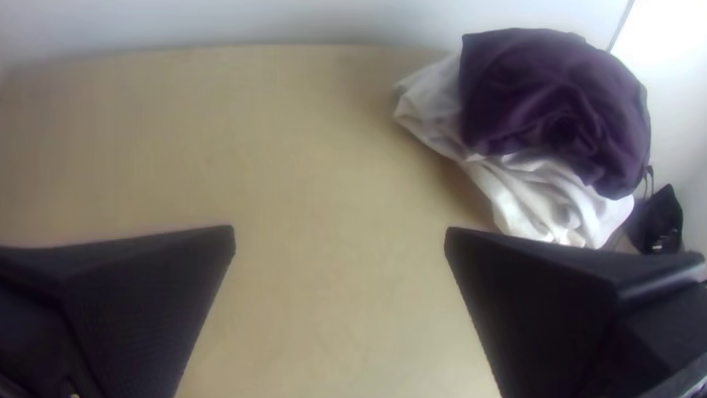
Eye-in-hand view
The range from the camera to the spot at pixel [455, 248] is 10.3 cm.
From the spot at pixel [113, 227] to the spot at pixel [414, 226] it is 38.5 cm.
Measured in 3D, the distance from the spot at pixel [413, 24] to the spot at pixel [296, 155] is 39.1 cm.
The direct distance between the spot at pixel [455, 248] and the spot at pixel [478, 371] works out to 28.4 cm.
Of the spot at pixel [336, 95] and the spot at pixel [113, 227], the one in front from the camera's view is the spot at pixel [113, 227].
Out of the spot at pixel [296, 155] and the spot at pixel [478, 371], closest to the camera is the spot at pixel [478, 371].
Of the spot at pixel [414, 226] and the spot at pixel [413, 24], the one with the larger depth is the spot at pixel [413, 24].
